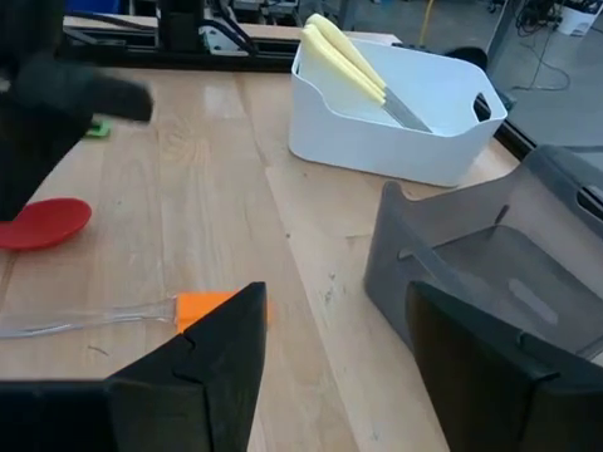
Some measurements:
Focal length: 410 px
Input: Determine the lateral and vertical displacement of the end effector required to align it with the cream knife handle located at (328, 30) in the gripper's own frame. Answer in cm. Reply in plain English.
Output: It's 2.2 centimeters to the right and 9.9 centimeters up.
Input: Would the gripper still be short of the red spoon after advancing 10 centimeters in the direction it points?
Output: yes
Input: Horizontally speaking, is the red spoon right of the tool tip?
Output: no
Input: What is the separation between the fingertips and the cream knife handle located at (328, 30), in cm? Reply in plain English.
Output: My estimate: 38.2 centimeters.
